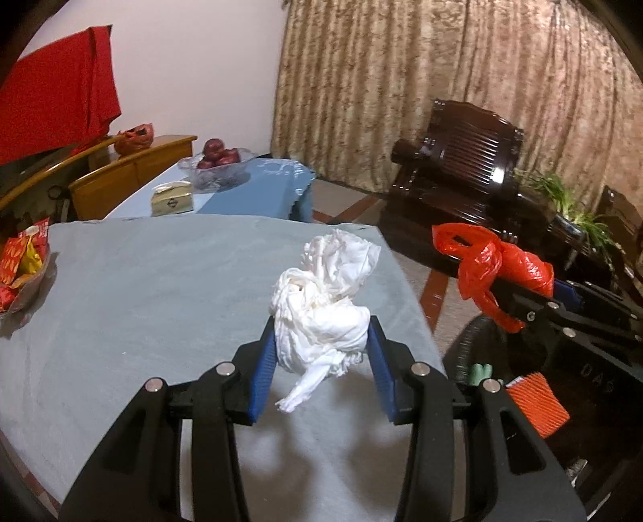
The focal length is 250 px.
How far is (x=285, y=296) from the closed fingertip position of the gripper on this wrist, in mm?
32

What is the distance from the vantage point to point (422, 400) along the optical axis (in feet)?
0.20

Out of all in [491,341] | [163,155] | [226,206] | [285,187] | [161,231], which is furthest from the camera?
[163,155]

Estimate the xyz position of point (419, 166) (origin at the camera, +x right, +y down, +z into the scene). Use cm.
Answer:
(53.6, -54.5, 123.4)

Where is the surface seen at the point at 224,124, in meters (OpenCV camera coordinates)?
(-0.859, -1.202, 1.766)

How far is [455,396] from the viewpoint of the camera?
65 millimetres

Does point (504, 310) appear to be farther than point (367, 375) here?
No

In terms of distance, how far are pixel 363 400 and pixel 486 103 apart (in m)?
2.03

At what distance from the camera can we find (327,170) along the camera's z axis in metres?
2.29

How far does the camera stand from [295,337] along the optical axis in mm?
98

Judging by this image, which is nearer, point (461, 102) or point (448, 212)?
point (448, 212)

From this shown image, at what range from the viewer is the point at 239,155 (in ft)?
2.46

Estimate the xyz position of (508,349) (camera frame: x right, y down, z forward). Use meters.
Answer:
(0.352, 0.162, 0.352)

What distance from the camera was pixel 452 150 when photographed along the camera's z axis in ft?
4.77

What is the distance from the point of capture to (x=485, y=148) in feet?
4.36

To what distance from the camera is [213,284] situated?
0.38 meters

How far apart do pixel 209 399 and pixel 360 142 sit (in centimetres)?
227.7

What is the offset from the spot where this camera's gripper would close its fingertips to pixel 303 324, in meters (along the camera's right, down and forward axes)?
(-0.008, -0.010, -0.031)

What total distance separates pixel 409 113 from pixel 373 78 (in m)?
0.44

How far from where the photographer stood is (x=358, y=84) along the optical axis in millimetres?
1716

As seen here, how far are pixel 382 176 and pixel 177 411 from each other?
2263 millimetres

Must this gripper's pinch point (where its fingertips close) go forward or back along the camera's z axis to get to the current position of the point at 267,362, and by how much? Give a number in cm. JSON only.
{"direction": "back", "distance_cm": 4.1}

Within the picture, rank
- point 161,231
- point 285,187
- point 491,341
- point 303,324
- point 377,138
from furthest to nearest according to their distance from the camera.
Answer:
point 377,138 → point 285,187 → point 161,231 → point 491,341 → point 303,324

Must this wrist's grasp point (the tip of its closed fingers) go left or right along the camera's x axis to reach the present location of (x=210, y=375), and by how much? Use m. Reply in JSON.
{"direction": "left", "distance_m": 0.038}

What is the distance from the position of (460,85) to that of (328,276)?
203.4 centimetres

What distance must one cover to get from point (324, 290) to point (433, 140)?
180.6 centimetres

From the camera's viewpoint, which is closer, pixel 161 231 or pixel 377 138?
pixel 161 231
